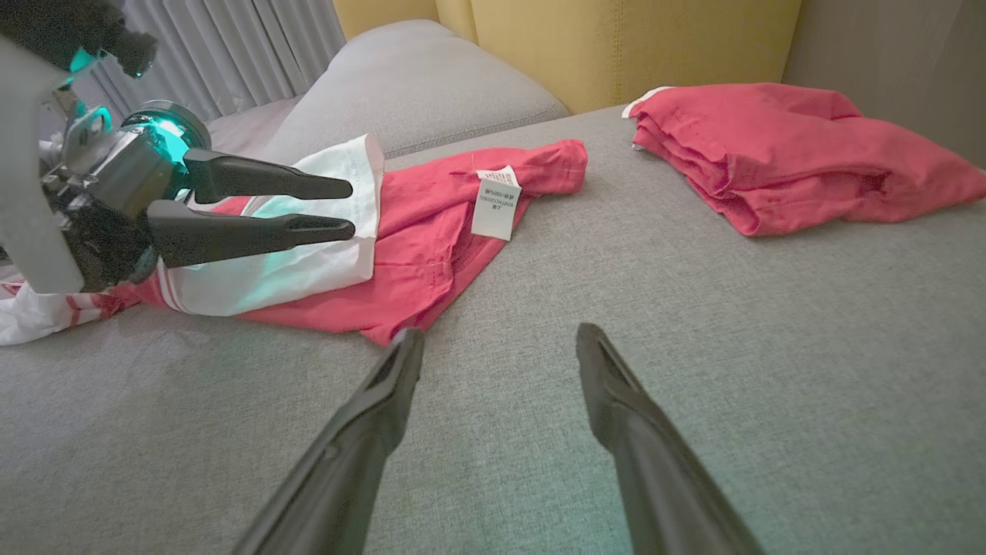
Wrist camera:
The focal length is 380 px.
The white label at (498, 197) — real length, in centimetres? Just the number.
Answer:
4.4
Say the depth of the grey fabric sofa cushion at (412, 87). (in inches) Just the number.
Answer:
27.8
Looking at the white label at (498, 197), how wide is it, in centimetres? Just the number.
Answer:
2.4
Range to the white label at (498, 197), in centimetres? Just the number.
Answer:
23.1
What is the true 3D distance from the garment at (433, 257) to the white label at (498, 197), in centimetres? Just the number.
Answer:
5.7
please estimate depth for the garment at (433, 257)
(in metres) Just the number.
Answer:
0.209
